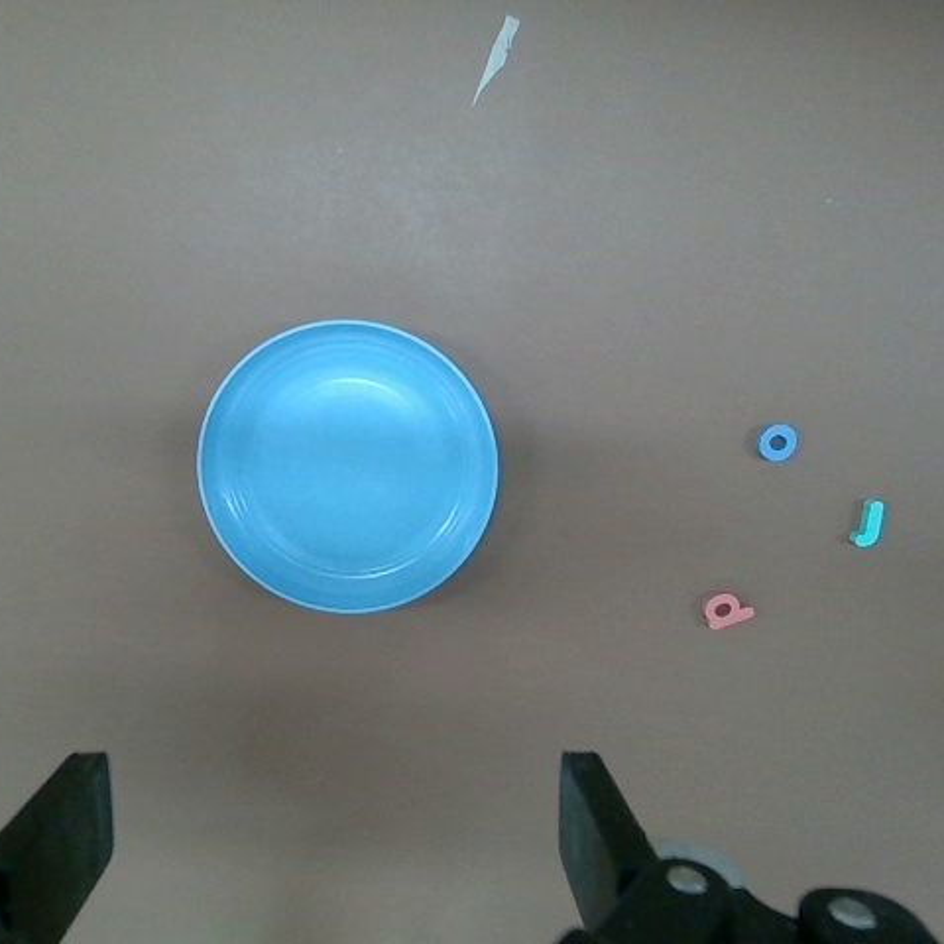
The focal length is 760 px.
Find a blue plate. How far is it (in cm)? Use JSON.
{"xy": [347, 461], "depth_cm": 52.0}
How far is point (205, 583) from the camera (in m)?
0.550
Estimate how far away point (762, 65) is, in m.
0.463
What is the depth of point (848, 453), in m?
0.514
